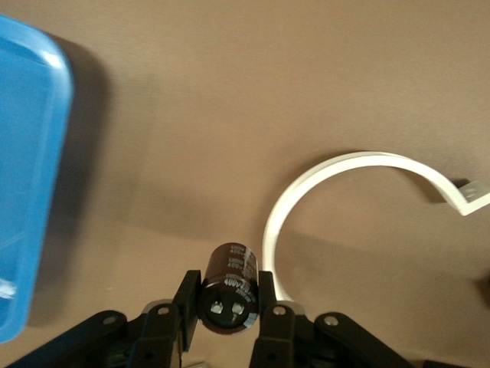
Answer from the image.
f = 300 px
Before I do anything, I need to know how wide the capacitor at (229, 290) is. Around 0.026 m across.
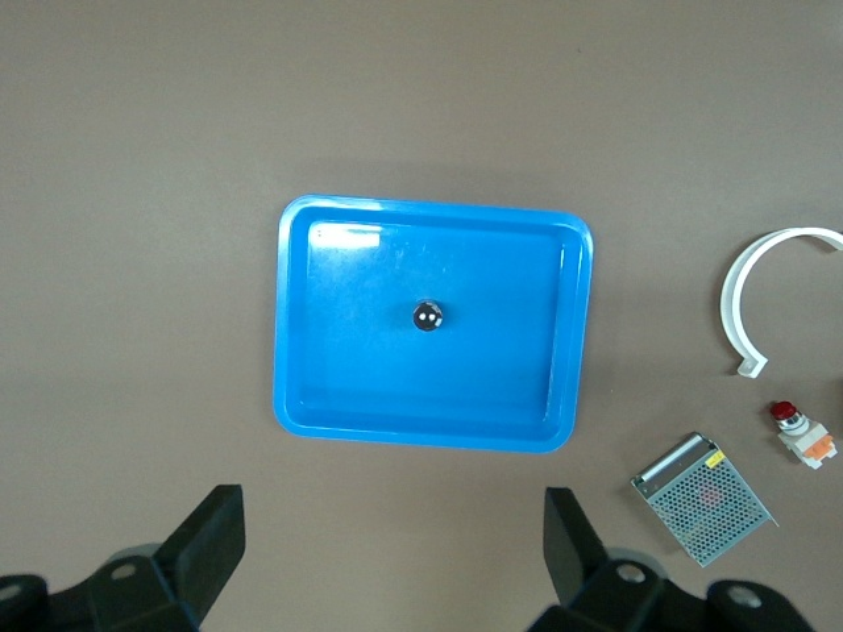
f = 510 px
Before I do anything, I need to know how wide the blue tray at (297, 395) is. Around 0.333 m across.
